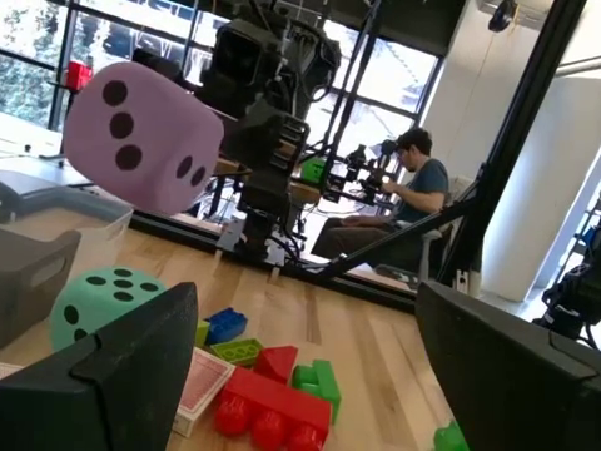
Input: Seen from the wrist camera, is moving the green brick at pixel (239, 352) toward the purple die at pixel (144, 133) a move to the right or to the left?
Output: Left
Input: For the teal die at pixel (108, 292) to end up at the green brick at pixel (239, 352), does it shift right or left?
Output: Right
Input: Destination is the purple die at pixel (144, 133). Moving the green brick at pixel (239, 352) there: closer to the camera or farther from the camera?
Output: Closer
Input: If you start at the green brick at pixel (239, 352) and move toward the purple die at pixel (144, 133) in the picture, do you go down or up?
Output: Up
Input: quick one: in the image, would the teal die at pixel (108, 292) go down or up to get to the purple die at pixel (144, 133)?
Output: Up
